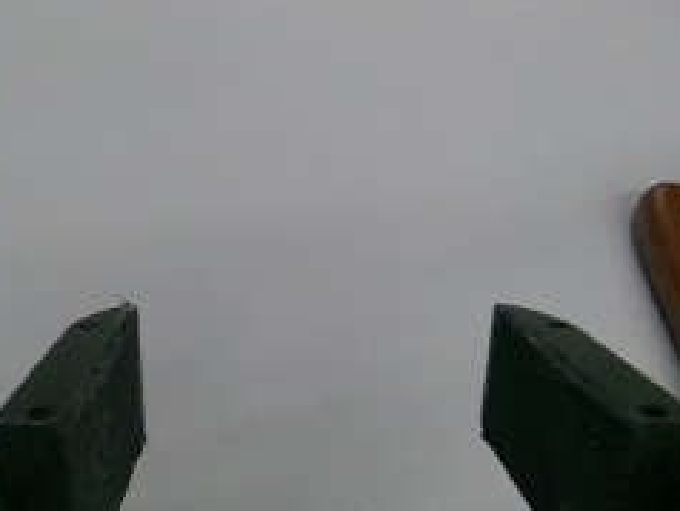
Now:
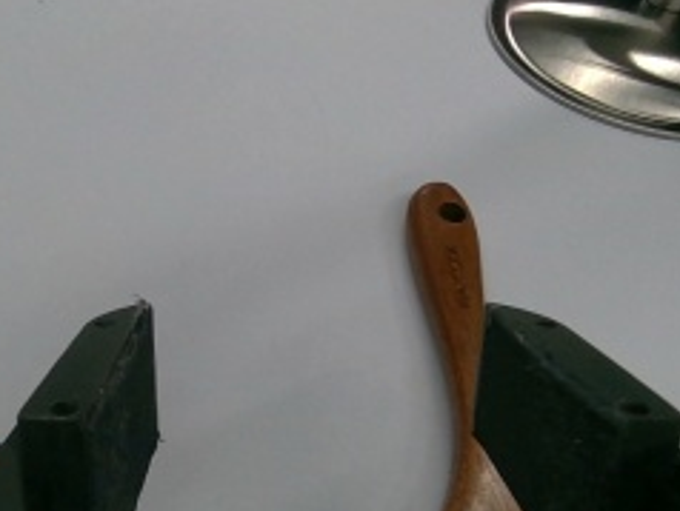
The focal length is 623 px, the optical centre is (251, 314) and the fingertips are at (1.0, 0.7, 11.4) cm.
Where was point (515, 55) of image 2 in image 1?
out of view
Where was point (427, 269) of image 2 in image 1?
[672, 267]
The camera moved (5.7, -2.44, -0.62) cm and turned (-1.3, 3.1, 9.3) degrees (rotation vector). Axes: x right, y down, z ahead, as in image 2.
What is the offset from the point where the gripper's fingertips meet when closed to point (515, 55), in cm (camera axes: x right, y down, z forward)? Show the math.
Match in image 1: out of view, so can't triangulate
Depth by eye ≈ 28.8 cm
Right of the camera ≈ 12.3 cm
Down from the camera ≈ -12.1 cm
Offset = (right, down, depth) − fingertips = (12.3, -12.1, 28.8) − (1.0, 0.7, 11.4) = (11.3, -12.8, 17.4) cm
Between the fingers? no
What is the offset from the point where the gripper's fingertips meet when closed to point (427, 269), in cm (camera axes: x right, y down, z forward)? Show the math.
Match in image 1: (672, 267)
Lens distortion: small
Corrected for the turn = (672, 267) rotated by (1.3, -3.1, -9.3) degrees = (612, 192)
Parallax in x = 612 − 427 = 185 px
Pixels from centre = 612 − 251 = 361 px
Depth = (focal length × move right − pixels from centre × move ahead) ÷ parallax = (623 × 5.7 − 361 × (-0.62)) ÷ 185 = (3551.1 − (-223.82)) ÷ 185 = 3774.92 ÷ 185 = 20.4 cm
Right of the camera = (x − centre x) × depth ÷ focal length = (427 − 251) × 20.4 ÷ 623 = 5.8 cm
Down from the camera = (y − centre y) × depth ÷ focal length = (269 − 314) × 20.4 ÷ 623 = -1.5 cm
Offset = (right, down, depth) − fingertips = (5.8, -1.5, 20.4) − (1.0, 0.7, 11.4) = (4.8, -2.2, 9.0) cm
Between the fingers? no
